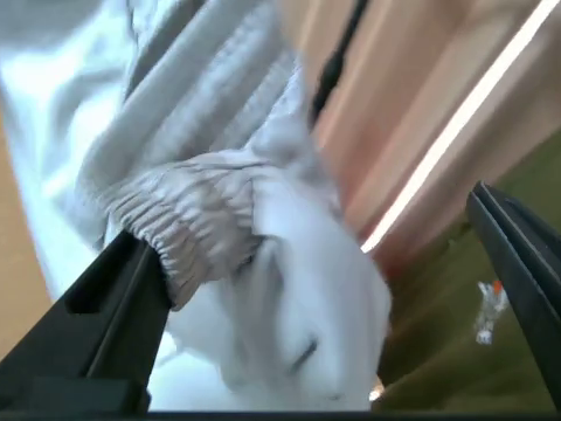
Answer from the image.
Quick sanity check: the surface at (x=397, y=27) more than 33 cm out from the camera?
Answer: yep
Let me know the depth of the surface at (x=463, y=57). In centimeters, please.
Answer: approximately 53.8 cm
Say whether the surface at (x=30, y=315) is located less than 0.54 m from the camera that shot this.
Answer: nope
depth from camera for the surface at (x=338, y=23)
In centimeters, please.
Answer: approximately 70.0 cm
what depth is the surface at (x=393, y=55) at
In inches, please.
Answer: approximately 24.4 in
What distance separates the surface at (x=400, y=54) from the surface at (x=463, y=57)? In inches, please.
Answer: approximately 4.1 in
